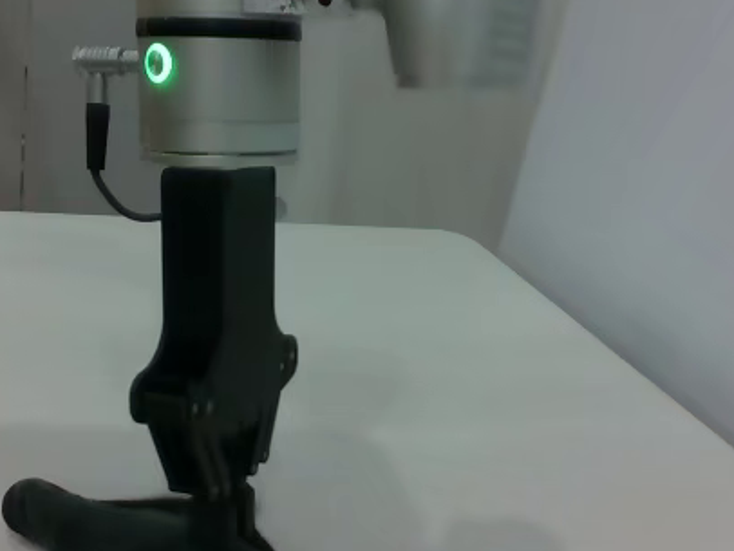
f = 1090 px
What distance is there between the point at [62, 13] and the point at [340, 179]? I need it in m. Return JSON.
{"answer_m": 0.592}
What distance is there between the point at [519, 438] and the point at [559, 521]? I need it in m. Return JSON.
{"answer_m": 0.078}
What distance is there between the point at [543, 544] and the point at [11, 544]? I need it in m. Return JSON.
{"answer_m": 0.240}
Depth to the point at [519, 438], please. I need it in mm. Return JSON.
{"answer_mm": 607}
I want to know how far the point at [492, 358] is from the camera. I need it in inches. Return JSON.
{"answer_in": 27.5}
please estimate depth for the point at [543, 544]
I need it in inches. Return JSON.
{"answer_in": 20.3}
